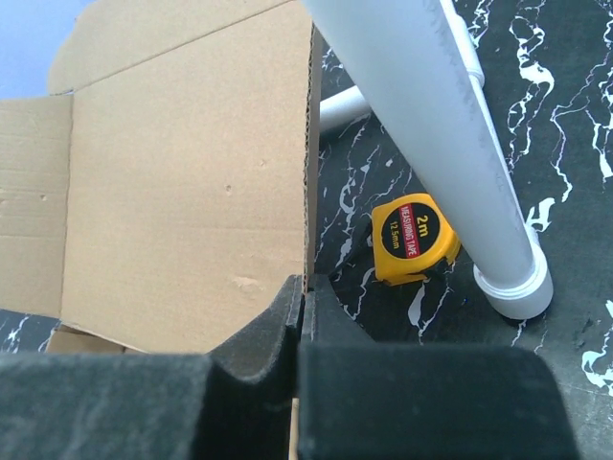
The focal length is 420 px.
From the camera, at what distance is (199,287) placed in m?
0.221

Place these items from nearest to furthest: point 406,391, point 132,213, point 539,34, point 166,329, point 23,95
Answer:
point 406,391, point 166,329, point 132,213, point 539,34, point 23,95

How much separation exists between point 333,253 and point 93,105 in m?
0.204

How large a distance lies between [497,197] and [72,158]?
1.008 feet

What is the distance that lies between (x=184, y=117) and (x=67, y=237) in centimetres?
15.7

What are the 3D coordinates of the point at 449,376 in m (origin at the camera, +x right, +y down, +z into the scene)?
(0.011, 0.011, 0.032)

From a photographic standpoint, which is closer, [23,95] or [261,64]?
[261,64]

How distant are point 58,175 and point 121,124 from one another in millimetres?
84

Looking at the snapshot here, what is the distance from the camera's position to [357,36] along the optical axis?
8.4cm

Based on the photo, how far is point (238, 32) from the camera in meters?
0.208

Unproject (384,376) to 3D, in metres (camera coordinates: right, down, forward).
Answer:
(0.006, 0.011, 0.032)

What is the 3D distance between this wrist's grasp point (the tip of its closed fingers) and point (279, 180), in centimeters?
5.7

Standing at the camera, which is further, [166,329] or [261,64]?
[166,329]

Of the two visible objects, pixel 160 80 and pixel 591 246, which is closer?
pixel 591 246

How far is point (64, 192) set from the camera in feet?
1.057

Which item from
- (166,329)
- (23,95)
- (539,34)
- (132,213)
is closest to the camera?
(166,329)

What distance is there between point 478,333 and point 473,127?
163 millimetres

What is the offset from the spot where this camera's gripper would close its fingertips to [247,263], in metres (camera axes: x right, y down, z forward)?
(-0.028, -0.003, 0.049)

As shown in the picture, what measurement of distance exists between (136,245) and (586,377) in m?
0.261

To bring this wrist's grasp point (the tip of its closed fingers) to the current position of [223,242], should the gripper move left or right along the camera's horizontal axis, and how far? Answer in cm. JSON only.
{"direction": "left", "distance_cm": 4.1}

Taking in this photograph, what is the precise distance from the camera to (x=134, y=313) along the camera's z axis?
25.9cm

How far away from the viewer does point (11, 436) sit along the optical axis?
0.100ft

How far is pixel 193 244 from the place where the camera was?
0.225 meters

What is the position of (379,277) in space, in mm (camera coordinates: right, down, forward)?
(48, 31, 268)

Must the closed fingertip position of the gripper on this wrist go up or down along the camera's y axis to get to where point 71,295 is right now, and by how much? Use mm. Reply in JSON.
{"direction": "down", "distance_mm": 29}

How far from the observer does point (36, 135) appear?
32.1cm

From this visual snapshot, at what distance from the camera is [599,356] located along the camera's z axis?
0.650 ft
